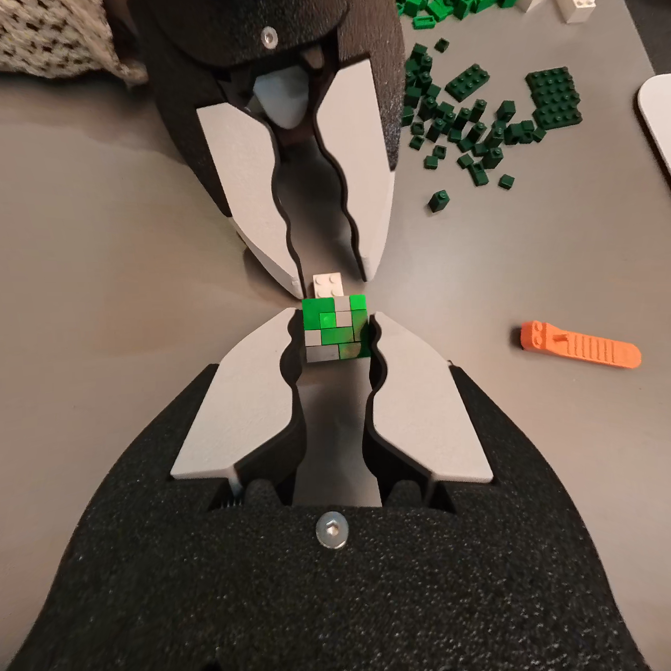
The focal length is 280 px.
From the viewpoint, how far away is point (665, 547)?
151 millimetres

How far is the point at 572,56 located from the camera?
0.220 m

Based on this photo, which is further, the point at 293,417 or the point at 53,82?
the point at 53,82

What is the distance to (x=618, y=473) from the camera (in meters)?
0.158

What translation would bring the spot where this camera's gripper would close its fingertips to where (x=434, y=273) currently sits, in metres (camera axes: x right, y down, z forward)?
(0.062, -0.029, 0.033)

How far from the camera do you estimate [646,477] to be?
0.518 ft

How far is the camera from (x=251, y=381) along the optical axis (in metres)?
0.086

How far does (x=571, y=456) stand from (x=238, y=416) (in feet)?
0.607

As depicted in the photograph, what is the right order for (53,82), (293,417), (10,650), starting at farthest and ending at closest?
(53,82), (10,650), (293,417)

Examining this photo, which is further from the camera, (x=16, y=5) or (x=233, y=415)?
(x=16, y=5)

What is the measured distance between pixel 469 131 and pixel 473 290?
12.0cm

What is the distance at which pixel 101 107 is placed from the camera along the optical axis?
0.188 meters

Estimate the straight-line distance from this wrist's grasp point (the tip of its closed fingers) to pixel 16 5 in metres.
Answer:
0.233

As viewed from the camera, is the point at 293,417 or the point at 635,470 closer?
the point at 293,417

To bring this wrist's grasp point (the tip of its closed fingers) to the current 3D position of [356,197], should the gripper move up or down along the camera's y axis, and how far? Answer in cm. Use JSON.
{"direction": "up", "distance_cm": 5.5}

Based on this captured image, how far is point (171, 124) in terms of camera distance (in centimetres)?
11.3

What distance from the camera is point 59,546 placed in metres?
0.136

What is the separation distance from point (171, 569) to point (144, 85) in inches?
10.92

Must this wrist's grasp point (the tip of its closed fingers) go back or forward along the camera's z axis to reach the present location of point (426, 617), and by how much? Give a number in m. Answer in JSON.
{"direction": "back", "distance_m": 0.103}

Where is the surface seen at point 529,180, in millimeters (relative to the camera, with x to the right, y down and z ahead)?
(135, -107, 195)

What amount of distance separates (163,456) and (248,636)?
4.1cm

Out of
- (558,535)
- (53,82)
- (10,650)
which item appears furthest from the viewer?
(53,82)

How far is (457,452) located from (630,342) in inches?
7.45

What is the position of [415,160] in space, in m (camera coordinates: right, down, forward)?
(0.055, -0.120, 0.193)

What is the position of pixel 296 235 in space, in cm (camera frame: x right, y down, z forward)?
(-2.5, -6.3, 17.7)

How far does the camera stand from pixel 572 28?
0.742ft

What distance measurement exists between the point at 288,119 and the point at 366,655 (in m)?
0.185
